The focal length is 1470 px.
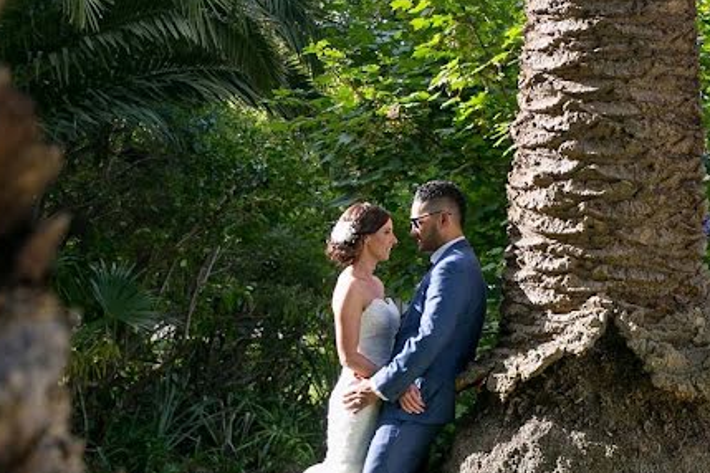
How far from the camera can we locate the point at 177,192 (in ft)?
49.7

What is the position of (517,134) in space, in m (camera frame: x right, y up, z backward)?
(0.75, 0.47, -6.83)

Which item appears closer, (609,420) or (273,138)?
(609,420)

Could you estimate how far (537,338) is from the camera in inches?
258

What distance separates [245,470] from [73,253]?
9.33 ft

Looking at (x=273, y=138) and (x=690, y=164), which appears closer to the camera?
(x=690, y=164)

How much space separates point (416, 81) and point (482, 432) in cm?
527

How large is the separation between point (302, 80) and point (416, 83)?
831cm

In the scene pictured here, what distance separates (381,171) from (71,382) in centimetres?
487

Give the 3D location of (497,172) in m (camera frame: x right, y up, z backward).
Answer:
(1.07, 0.47, -11.00)

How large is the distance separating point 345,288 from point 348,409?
2.05 feet

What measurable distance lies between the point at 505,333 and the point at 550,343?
0.36 m

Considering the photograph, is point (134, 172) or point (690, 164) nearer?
point (690, 164)

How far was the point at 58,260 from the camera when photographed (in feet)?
47.8

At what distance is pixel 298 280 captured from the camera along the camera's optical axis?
1572cm

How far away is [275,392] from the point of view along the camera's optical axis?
16165mm

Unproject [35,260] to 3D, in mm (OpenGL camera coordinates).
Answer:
(-309, -24, -1437)

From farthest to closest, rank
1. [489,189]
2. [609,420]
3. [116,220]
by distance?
[116,220] > [489,189] > [609,420]

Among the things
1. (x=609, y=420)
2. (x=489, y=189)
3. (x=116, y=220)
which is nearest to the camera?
(x=609, y=420)

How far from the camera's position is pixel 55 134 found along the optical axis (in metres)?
15.0

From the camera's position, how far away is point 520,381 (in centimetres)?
648

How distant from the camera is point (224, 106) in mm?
16896

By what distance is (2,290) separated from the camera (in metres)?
1.39
